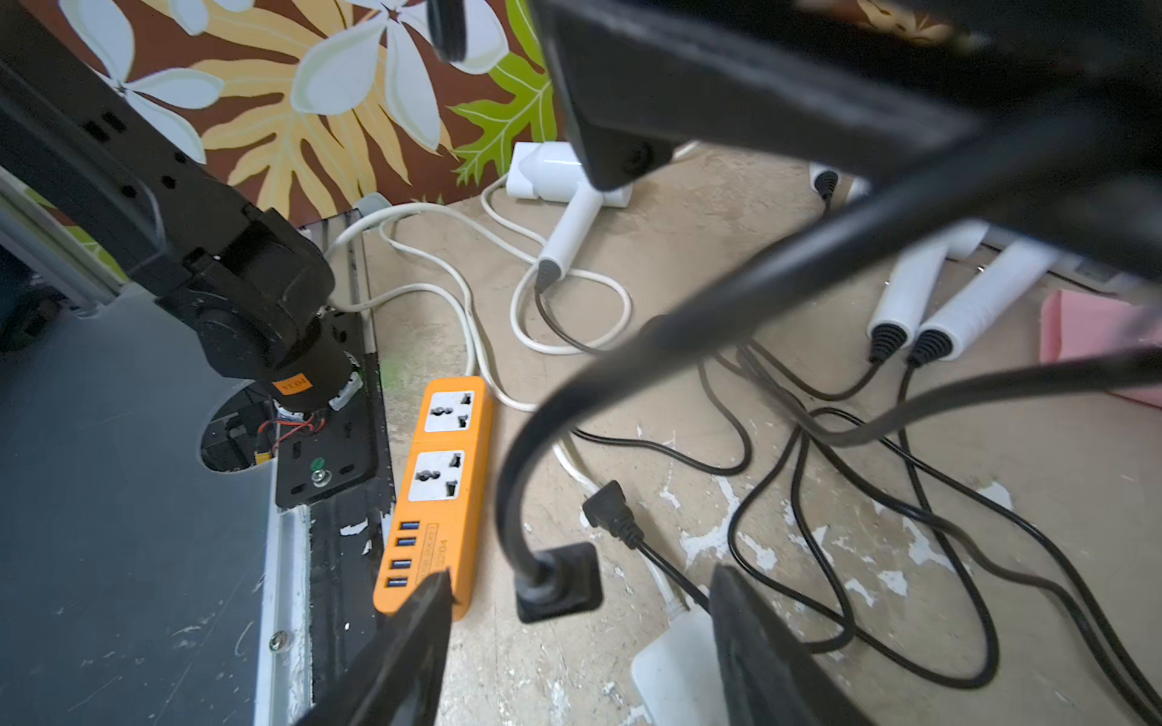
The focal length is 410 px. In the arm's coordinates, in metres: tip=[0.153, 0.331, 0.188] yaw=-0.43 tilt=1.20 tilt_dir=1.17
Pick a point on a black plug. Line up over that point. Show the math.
Black plug: pixel (607, 510)
Going straight down, the gripper lands at: (603, 688)
Gap right in the picture ≈ 0.006 m
Gap up in the picture ≈ 0.080 m
Picture right, in the arm's axes = (cos(yaw), sin(yaw)) = (cos(-0.43), sin(-0.43)) = (0.909, -0.417)
Picture up, in the arm's axes = (-sin(yaw), cos(yaw)) = (0.417, 0.909)
Move = gap right · picture right + gap up · picture up = 0.006 · (0.909, -0.417) + 0.080 · (0.417, 0.909) = (0.039, 0.070) m
Goal = tip + move = (0.153, 0.331) + (0.039, 0.070) = (0.192, 0.401) m
Distance to move = √(0.039² + 0.070²) = 0.080 m
Lined up to begin with (within 0.02 m)? 0.080 ≥ 0.02, so no
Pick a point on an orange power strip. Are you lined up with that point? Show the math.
Orange power strip: pixel (433, 533)
Going straight down, the gripper lands at: (603, 688)
Gap right in the picture ≈ -0.104 m
Gap up in the picture ≈ 0.070 m
Picture right, in the arm's axes = (cos(yaw), sin(yaw)) = (cos(-0.43), sin(-0.43)) = (0.909, -0.417)
Picture up, in the arm's axes = (-sin(yaw), cos(yaw)) = (0.417, 0.909)
Move = gap right · picture right + gap up · picture up = -0.104 · (0.909, -0.417) + 0.070 · (0.417, 0.909) = (-0.065, 0.107) m
Goal = tip + move = (0.153, 0.331) + (-0.065, 0.107) = (0.088, 0.438) m
Distance to move = √((-0.065)² + 0.107²) = 0.125 m
Lined up (within 0.02 m)? 0.125 ≥ 0.02, so no
